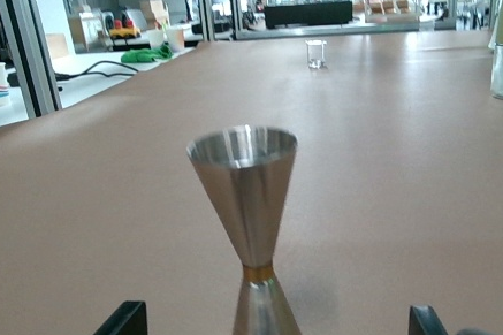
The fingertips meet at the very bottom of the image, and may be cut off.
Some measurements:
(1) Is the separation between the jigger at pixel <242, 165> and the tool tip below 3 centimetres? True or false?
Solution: False
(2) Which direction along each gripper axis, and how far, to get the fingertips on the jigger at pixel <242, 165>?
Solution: 1.5 centimetres left, 5.9 centimetres up, 1.5 centimetres forward
